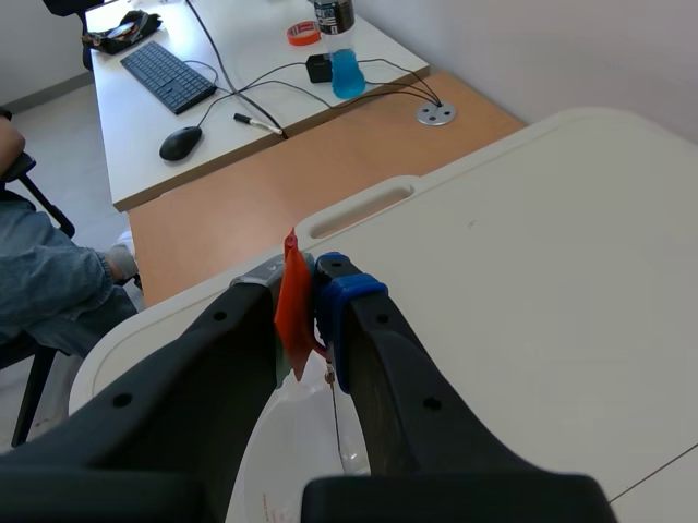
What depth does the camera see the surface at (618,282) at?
30.0 cm
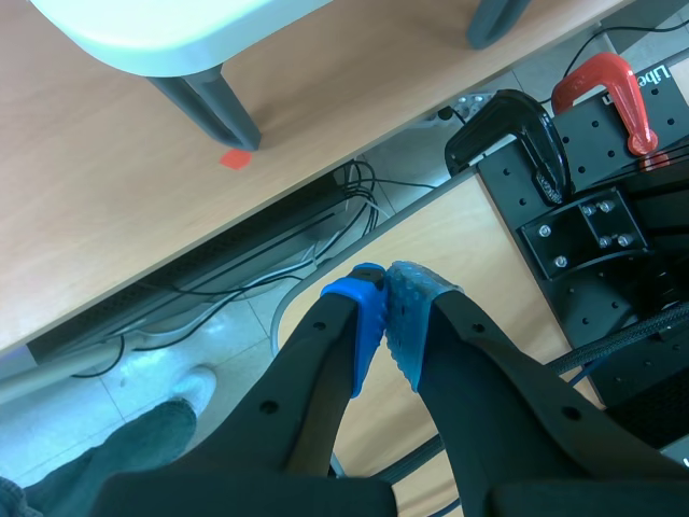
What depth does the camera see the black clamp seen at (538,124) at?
34.6 cm
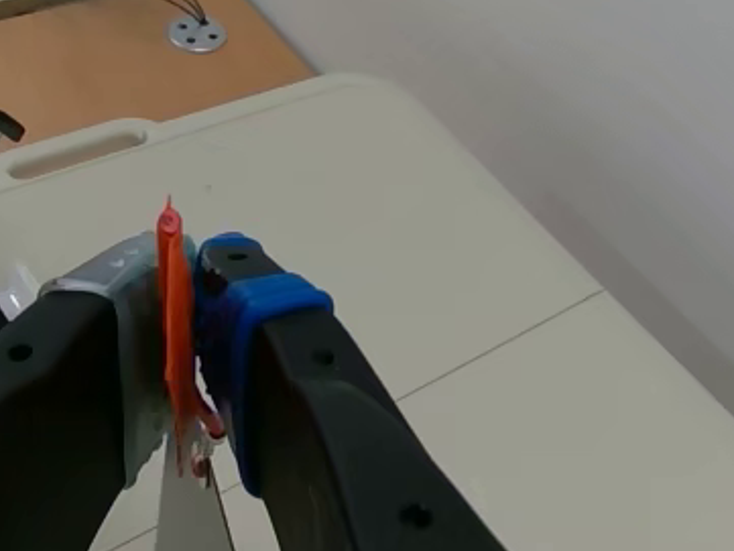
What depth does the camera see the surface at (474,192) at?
60.9 cm
